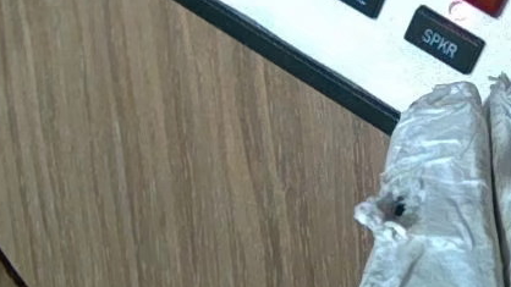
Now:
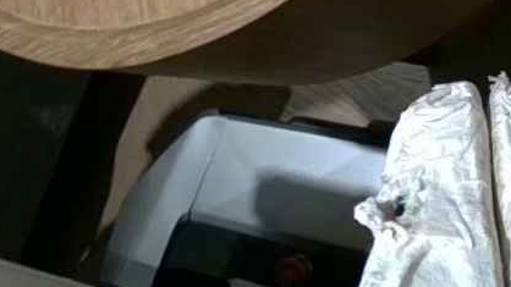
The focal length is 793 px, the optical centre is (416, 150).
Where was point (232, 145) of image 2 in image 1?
hidden
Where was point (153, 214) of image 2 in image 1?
out of view
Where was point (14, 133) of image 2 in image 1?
hidden
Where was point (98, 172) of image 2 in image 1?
hidden
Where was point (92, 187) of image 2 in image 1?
hidden
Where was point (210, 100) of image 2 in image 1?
hidden
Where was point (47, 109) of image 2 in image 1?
hidden
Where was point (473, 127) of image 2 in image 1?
on the gripper
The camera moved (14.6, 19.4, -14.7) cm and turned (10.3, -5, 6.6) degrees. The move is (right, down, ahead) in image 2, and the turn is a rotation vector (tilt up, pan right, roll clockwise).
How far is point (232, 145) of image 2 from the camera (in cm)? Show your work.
In image 1: hidden, so can't triangulate
Depth by eye ~ 71.3 cm
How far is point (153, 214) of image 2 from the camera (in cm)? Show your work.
In image 1: out of view, so can't triangulate
Depth by eye ~ 74.5 cm
